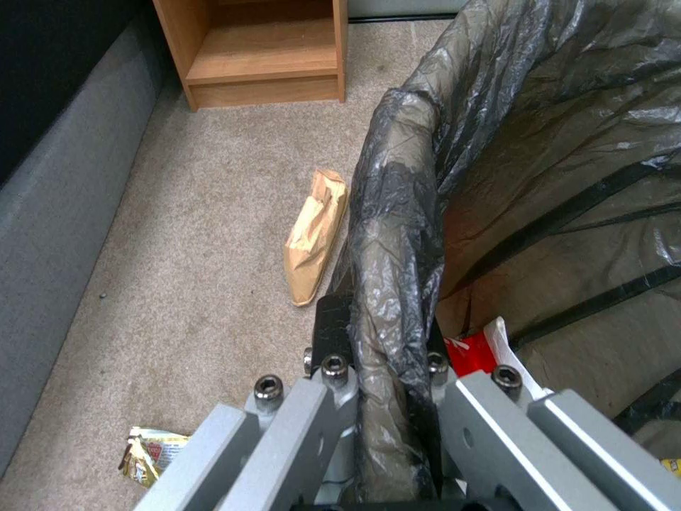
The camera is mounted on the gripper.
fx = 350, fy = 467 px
Can you tell how far the spot at pixel <148, 221> is from the camera? Report lengths in mm.
Estimated at 674 mm.
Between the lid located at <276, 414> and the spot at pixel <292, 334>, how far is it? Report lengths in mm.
I can't see the lid here.
Where in the image do you see a yellow wrapper, and how far from the camera (in mm)?
<152, 453>, 449 mm
Point to the tan scrap, then give the depth in mm.
<316, 234>, 549 mm
